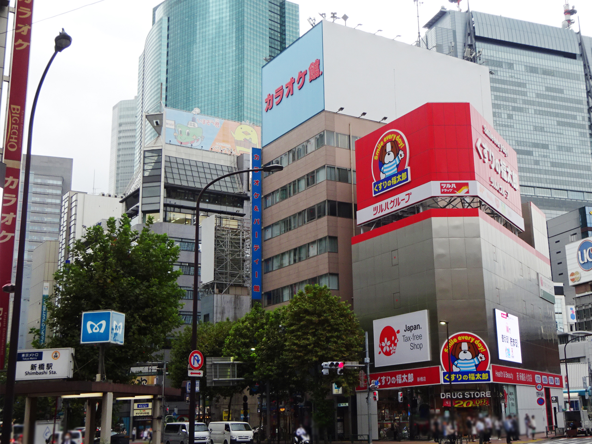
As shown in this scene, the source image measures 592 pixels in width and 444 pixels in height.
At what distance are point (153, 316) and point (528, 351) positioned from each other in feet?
136

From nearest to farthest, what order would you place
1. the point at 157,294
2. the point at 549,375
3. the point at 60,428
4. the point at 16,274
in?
the point at 60,428
the point at 16,274
the point at 157,294
the point at 549,375

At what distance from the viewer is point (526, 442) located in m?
17.0

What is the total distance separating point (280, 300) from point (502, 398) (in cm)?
3137

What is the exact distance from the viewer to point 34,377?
2884 centimetres

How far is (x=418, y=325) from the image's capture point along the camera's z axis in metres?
56.7

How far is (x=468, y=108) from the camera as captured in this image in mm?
59656

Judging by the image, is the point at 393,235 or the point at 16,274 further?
the point at 393,235

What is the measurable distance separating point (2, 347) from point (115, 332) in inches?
423

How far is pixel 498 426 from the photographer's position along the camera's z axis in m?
6.45

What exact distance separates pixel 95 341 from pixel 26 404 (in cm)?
417

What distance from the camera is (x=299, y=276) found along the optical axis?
245 feet

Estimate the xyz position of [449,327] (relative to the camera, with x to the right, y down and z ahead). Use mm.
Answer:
(13537, 9262, 55188)

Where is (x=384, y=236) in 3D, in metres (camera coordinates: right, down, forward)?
(8.79, 1.41, 62.56)

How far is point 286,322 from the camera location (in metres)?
53.6

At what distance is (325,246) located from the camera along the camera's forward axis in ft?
232

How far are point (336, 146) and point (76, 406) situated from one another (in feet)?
131

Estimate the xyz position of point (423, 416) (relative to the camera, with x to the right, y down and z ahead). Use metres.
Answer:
(1.55, 2.36, 7.62)

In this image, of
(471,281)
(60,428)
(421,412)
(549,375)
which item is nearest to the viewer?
(60,428)

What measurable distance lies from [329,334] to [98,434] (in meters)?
25.3

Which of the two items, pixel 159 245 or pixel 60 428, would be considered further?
pixel 159 245

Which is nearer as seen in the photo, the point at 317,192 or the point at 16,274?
the point at 16,274

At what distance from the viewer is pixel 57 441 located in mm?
7977
